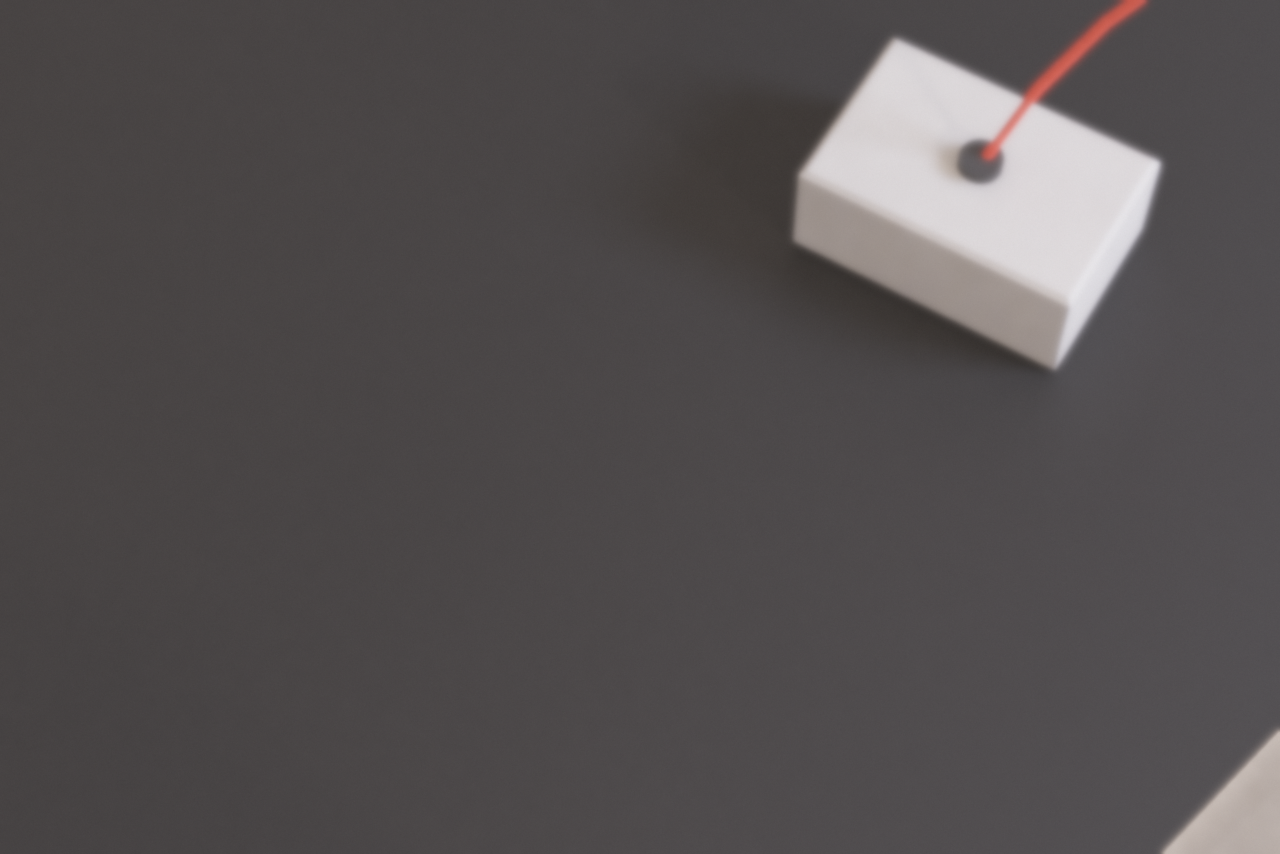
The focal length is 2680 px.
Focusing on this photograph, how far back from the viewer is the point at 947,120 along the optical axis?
92.7 centimetres

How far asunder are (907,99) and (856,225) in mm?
49

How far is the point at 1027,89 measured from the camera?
3.244 ft

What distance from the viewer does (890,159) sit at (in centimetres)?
92.0

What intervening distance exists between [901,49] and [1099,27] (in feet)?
0.31

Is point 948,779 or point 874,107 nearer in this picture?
point 948,779

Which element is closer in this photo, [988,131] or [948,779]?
[948,779]

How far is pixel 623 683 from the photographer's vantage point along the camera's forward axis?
874mm

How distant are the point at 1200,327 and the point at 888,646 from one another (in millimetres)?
167

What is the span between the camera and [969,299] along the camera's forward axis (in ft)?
3.03

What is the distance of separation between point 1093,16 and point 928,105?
0.363ft

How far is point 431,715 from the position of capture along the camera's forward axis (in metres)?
0.87

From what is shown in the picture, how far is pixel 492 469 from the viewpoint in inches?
35.94

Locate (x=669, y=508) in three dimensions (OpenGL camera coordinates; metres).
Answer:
(0.010, -0.028, -0.905)

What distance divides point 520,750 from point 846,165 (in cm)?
22.9

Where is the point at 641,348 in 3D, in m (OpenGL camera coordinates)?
(0.001, 0.027, -0.936)

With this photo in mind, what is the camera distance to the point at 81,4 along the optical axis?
1011 mm

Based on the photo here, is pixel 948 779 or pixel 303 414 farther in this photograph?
pixel 303 414

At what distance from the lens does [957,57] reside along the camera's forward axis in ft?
3.27

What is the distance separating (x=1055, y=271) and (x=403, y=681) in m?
0.26

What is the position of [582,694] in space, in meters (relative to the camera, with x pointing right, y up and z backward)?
(-0.019, -0.087, -0.872)
